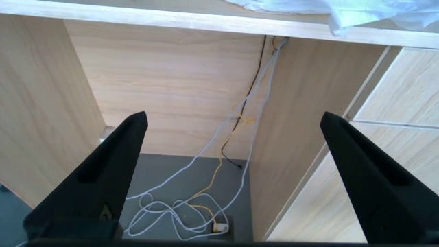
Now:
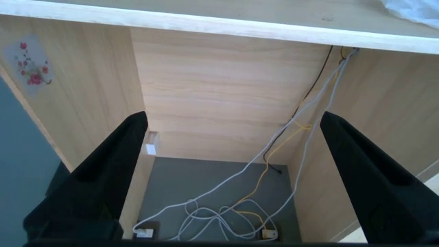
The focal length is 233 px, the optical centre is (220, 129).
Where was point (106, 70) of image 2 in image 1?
[26, 61]
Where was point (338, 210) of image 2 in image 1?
[272, 202]
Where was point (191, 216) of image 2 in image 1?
[143, 209]
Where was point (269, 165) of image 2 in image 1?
[227, 159]
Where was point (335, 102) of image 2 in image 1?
[272, 94]
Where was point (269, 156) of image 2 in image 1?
[228, 151]
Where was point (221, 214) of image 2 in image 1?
[174, 208]
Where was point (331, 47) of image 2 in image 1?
[265, 38]
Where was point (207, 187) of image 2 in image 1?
[164, 181]
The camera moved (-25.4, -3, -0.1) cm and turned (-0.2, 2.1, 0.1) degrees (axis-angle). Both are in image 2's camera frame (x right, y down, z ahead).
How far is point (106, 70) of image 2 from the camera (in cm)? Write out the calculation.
In image 1: (26, 61)
Lens distortion: small
Without the rotation = (26, 61) rotated by (0.2, -2.1, -0.1) degrees = (11, 58)
Disparity in x = 11 − 106 = -95 px
Pixels from centre = 11 − 220 = -209 px
Depth = (focal length × move right − pixels from centre × move ahead) / disparity = (233 × (-25.4) − (-209) × (-0.1)) / (-95) = (-5918.2 − 20.9) / (-95) = -5939.1 / (-95) = 62.5 cm
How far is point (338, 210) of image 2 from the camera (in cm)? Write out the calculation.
In image 1: (272, 202)
Lens distortion: small
Without the rotation = (272, 202) rotated by (0.2, -2.1, -0.1) degrees = (263, 200)
Disparity in x = 263 − 338 = -75 px
Pixels from centre = 263 − 220 = 43 px
Depth = (focal length × move right − pixels from centre × move ahead) / disparity = (233 × (-25.4) − 43 × (-0.1)) / (-75) = (-5918.2 − (-4.3)) / (-75) = -5913.9 / (-75) = 78.9 cm
